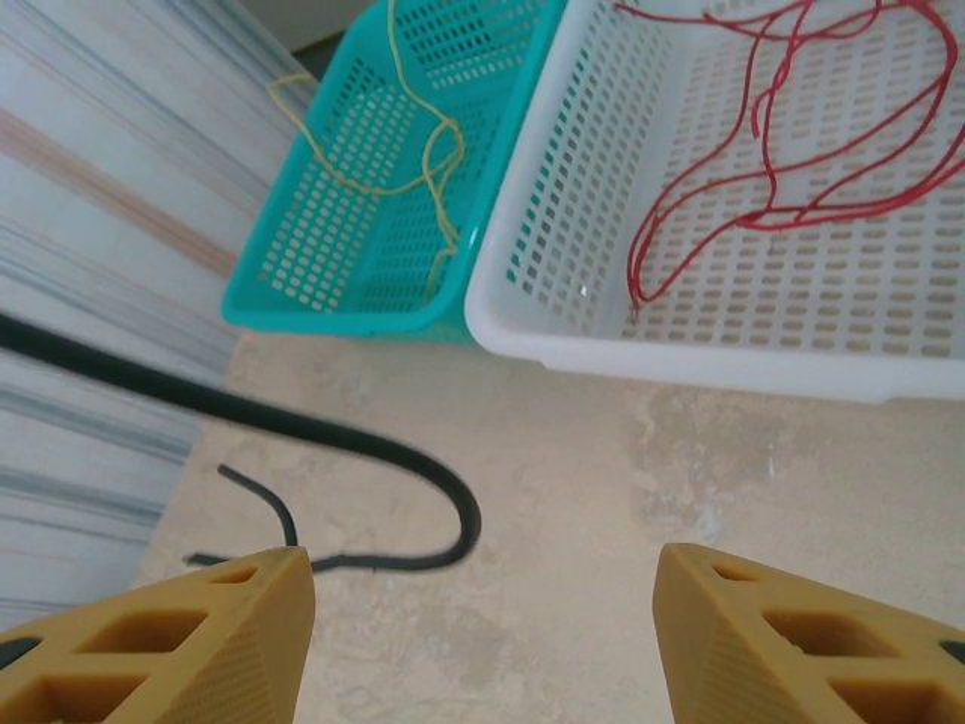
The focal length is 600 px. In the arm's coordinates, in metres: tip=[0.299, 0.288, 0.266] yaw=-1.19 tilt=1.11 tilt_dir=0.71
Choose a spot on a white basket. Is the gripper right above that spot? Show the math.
White basket: at (842, 309)
Going straight down, the gripper lands at: (784, 668)
Gap right in the picture: about 0.072 m
Gap up in the picture: about 0.166 m
Picture right, in the arm's axes = (cos(yaw), sin(yaw)) = (cos(-1.19), sin(-1.19)) = (0.372, -0.928)
Picture up, in the arm's axes = (-sin(yaw), cos(yaw)) = (0.928, 0.372)
Move = gap right * picture right + gap up * picture up = 0.072 * (0.372, -0.928) + 0.166 * (0.928, 0.372) = (0.181, -0.005) m
New position = tip + move = (0.299, 0.288) + (0.181, -0.005) = (0.480, 0.283) m
Distance to move = sqrt(0.181^2 + (-0.005)^2) = 0.181 m
Lined up (within 0.02 m)? 0.181 >= 0.02, so no
